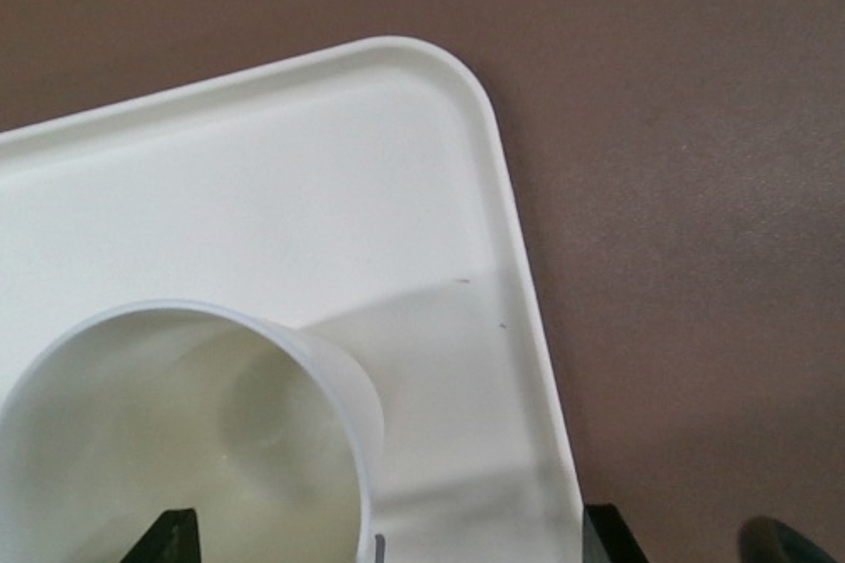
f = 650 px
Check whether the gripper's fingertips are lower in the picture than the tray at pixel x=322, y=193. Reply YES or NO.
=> YES
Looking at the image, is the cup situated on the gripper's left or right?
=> left
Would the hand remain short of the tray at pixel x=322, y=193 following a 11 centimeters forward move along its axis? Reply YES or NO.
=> NO
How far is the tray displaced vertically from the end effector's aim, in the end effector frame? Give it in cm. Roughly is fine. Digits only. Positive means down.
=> -8
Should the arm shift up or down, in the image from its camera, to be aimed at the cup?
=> up
